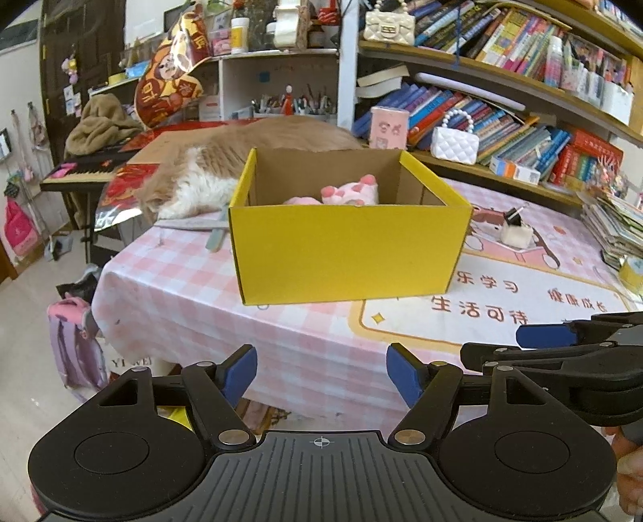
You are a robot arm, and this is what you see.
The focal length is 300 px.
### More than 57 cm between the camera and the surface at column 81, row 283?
yes

